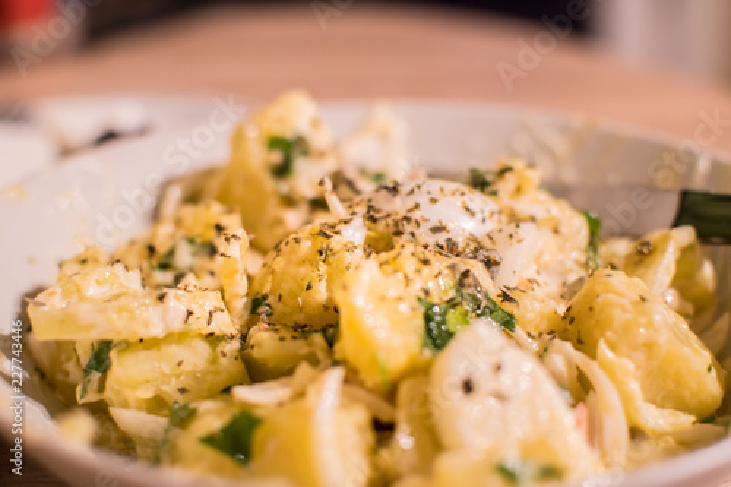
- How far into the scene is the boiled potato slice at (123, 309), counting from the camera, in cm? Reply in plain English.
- The boiled potato slice at (123, 309) sits 21 cm from the camera.
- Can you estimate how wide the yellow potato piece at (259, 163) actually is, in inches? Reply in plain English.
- Measured across, the yellow potato piece at (259, 163) comes to 1 in.
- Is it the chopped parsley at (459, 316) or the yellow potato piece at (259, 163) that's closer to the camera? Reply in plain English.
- Comparing how far the chopped parsley at (459, 316) and the yellow potato piece at (259, 163) are from the camera, the nearer is the chopped parsley.
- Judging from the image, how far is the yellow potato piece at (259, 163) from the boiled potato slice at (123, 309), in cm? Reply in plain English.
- The distance separating the yellow potato piece at (259, 163) and the boiled potato slice at (123, 309) is roughly 9 cm.
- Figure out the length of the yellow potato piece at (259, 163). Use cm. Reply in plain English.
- The estimated length of the yellow potato piece at (259, 163) is 4 cm.
